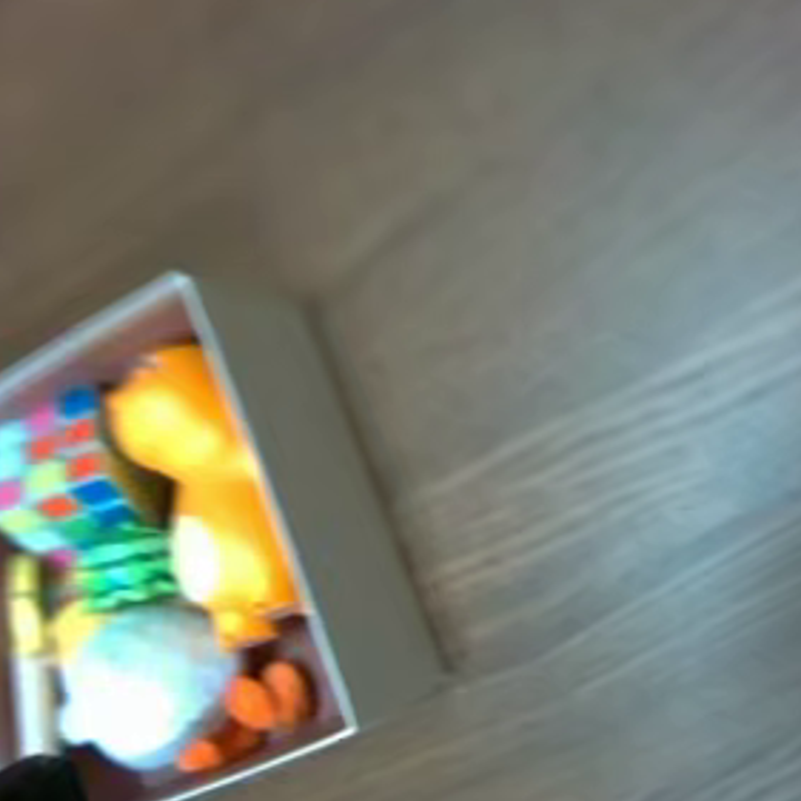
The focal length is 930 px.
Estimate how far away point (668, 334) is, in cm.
39.4
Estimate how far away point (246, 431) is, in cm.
35.6
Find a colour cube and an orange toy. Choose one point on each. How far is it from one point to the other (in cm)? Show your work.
Colour cube: pixel (69, 491), depth ≈ 40.4 cm
Orange toy: pixel (175, 429), depth ≈ 40.1 cm
Gap across the image ≈ 5.5 cm
Depth gap = 40.4 - 40.1 = 0.3 cm
Straight-line distance = √(gap across the image² + depth gap²) = √(5.5² + 0.3²) = 5.5 cm
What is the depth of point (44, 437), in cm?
41.9
